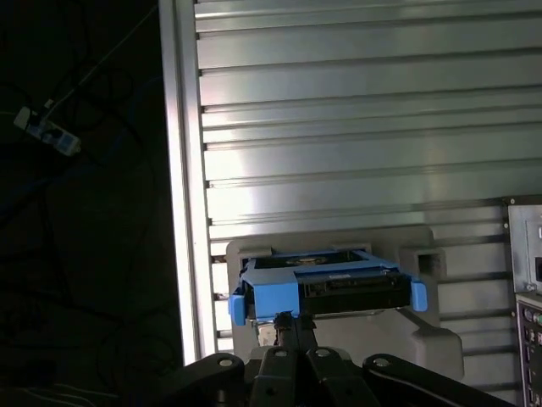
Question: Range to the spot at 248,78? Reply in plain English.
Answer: The image puts the spot at 248,78 at a depth of 13.9 in.

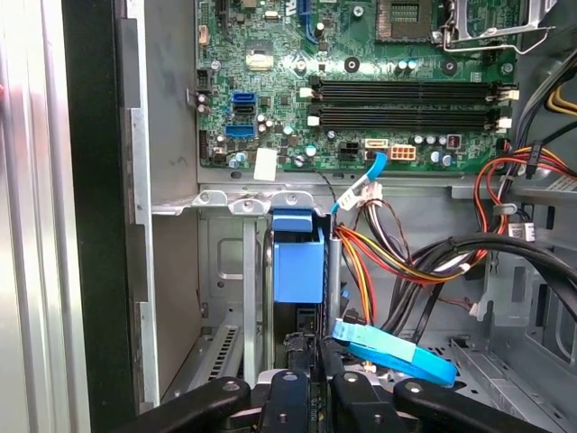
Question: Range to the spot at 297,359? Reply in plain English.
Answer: The image puts the spot at 297,359 at a depth of 5.8 in.

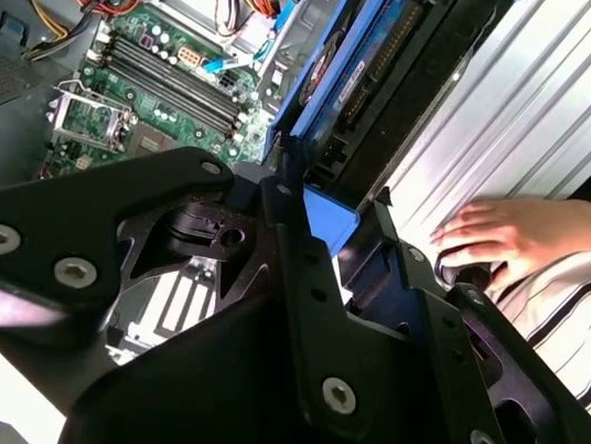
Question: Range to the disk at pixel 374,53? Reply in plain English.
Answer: The image puts the disk at pixel 374,53 at a depth of 4.7 in.

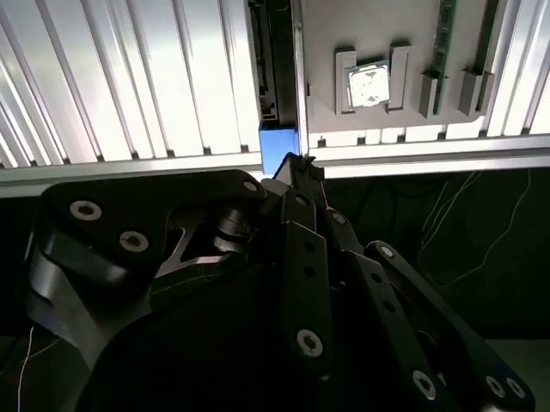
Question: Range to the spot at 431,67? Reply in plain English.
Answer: The image puts the spot at 431,67 at a depth of 11.5 in.

